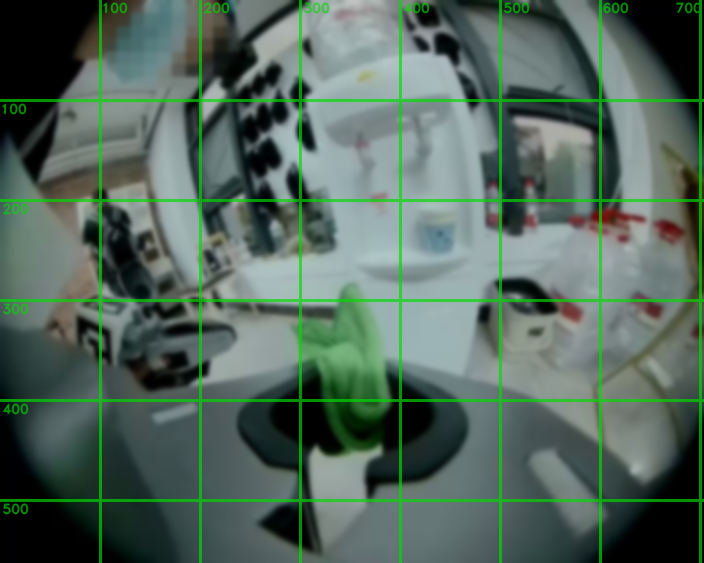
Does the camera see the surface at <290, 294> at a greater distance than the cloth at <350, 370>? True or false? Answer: True
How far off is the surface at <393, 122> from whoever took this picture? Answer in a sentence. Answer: The surface at <393, 122> has a depth from the camera of 24.1 centimetres.
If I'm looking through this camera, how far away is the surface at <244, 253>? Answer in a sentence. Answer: The z-distance from the camera to the surface at <244, 253> is 112.1 centimetres.
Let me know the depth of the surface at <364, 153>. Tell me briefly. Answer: The camera depth at the surface at <364, 153> is 25.2 centimetres.
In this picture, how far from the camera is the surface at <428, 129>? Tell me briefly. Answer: The camera depth at the surface at <428, 129> is 20.2 centimetres.
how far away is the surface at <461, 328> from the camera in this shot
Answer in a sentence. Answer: The estimated depth of the surface at <461, 328> from the camera is 35.0 centimetres.
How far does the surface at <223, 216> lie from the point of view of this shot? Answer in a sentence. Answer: Measured from the camera, the surface at <223, 216> is 143.1 centimetres away.
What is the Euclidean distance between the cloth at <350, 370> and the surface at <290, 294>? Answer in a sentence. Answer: Between the cloth at <350, 370> and the surface at <290, 294>, the distance is 97.3 centimetres.
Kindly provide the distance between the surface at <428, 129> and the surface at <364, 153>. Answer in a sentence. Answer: The segment joining the surface at <428, 129> and the surface at <364, 153> has a length of 11.5 centimetres.
